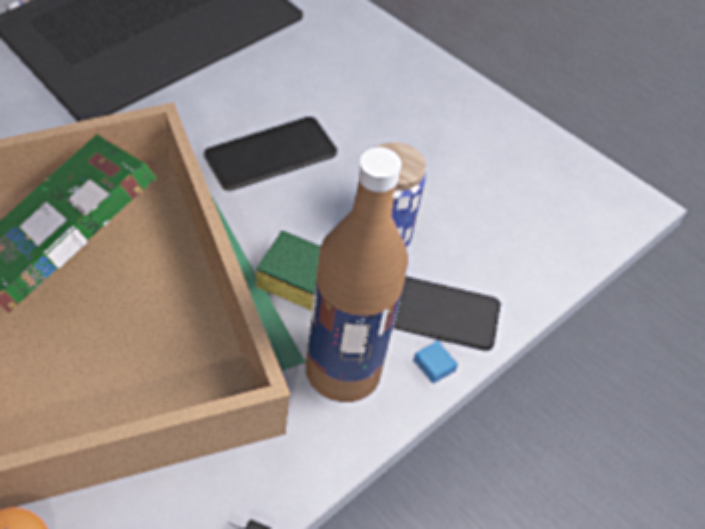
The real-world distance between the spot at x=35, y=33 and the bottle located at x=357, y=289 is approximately 68 cm.
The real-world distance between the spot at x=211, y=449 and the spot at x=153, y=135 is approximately 39 cm.
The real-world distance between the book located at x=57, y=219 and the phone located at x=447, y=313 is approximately 41 cm.
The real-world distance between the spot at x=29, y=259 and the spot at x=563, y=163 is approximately 64 cm.
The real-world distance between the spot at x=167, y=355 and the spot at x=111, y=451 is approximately 15 cm.
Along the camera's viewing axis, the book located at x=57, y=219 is 97 cm out.
